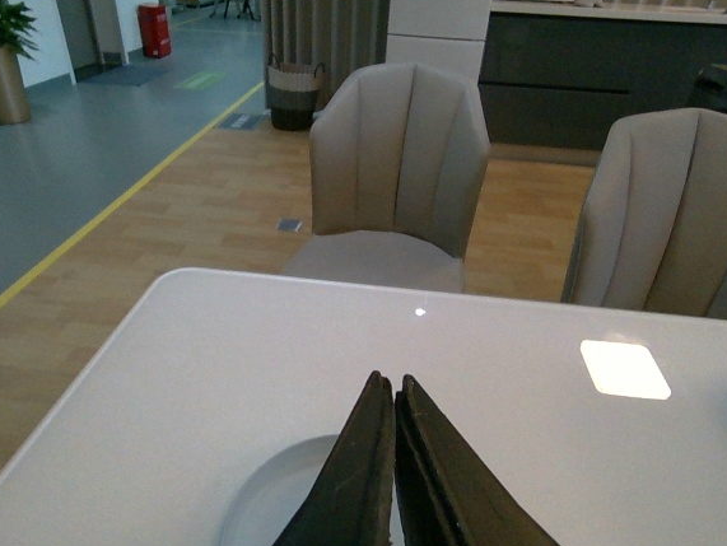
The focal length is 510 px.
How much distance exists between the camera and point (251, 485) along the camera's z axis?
1.419 ft

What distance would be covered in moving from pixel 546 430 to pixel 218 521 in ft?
1.081

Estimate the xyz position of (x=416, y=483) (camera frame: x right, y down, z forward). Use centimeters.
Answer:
(0.8, 3.2, 7.7)

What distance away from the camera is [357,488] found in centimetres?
6.8

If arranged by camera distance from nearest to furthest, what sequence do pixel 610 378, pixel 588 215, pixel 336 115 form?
pixel 610 378 < pixel 588 215 < pixel 336 115

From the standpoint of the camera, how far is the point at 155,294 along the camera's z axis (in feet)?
2.334

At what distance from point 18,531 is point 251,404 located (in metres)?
0.226

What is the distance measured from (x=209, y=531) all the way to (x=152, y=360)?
9.83 inches

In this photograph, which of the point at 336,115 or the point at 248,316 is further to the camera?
the point at 336,115

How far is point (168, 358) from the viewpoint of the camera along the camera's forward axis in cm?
59.6

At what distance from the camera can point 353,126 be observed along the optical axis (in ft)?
3.905

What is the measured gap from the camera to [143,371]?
0.576 metres

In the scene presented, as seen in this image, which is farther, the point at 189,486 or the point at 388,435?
the point at 189,486

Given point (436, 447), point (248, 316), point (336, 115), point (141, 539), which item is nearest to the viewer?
point (436, 447)

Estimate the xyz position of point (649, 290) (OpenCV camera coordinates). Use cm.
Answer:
(64.7, 4.1, 116.4)

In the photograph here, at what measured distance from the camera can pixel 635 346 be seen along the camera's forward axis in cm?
64.2

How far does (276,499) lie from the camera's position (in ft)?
1.401

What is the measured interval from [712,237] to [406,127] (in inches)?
27.26

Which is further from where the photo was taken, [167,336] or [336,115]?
[336,115]

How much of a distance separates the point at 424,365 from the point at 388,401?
0.524 meters

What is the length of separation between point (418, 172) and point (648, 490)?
910mm

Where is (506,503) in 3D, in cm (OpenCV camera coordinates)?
(1.9, 3.1, 6.8)

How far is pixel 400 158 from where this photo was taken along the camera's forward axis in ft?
4.089
